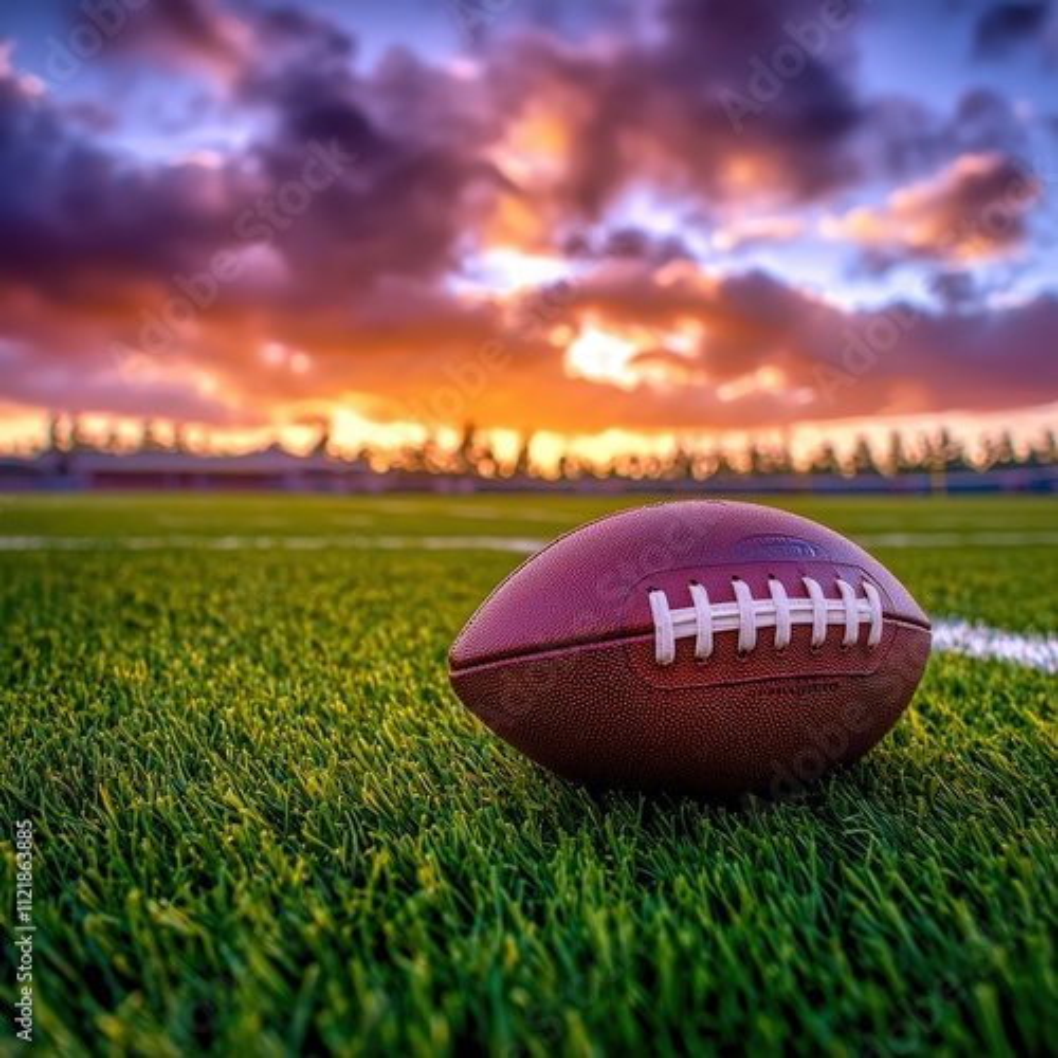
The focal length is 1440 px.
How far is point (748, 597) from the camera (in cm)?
75.8
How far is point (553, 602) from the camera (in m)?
0.81
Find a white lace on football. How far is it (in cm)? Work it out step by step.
Pixel: (764, 616)
Edge pixels: (654, 625), (881, 608)
Size in pixels = √((881 - 654)² + (625 - 608)²) = 228 px
Actual size ≈ 12.0 cm
Distance from the camera = focal length × actual size / size in pixels = 1440 × 12.0 / 228 = 75.8 cm
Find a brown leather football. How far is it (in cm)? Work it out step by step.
Pixel: (695, 652)
Edge pixels: (449, 657), (927, 644)
Size in pixels = √((927 - 449)² + (657 - 644)²) = 478 px
Actual size ≈ 26.0 cm
Distance from the camera = focal length × actual size / size in pixels = 1440 × 26.0 / 478 = 78.3 cm
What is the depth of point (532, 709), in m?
0.79
